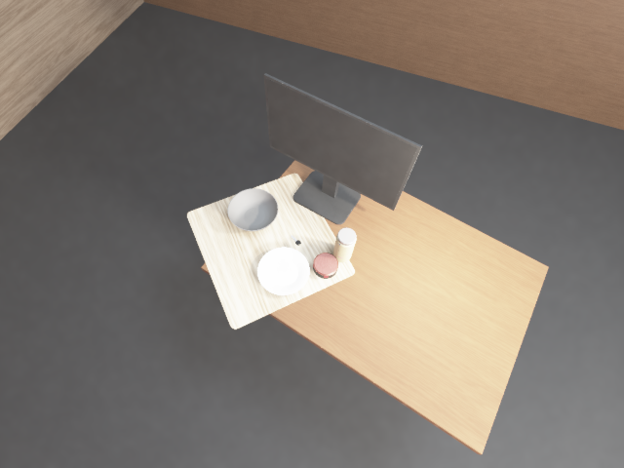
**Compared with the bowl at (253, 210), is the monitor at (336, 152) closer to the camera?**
Yes.

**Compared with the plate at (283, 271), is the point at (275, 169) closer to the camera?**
No.

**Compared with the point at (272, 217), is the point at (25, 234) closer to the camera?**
No.

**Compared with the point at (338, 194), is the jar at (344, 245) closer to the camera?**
Yes.

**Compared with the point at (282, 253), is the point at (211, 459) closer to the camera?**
No.

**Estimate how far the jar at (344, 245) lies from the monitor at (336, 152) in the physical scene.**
29 cm.

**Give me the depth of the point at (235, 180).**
257 cm.

